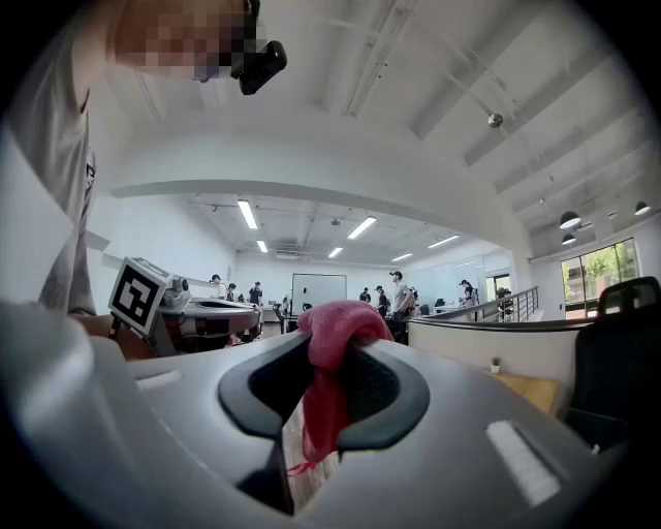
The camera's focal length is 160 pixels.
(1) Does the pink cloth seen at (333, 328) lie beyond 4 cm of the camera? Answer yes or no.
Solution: yes
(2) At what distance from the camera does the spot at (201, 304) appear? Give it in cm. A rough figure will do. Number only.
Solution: 19
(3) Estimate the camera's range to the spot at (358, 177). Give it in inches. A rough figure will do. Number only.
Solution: 57
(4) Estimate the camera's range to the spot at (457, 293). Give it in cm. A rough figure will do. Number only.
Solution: 451
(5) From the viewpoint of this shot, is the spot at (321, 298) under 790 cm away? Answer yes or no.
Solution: yes
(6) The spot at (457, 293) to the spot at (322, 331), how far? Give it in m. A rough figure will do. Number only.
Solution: 6.40
